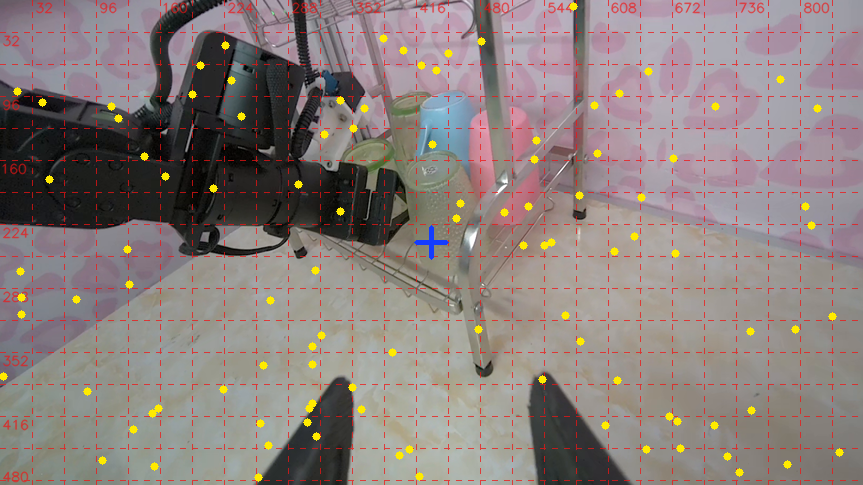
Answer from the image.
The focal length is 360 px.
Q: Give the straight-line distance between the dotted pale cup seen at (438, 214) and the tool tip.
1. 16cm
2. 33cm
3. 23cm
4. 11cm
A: 3.
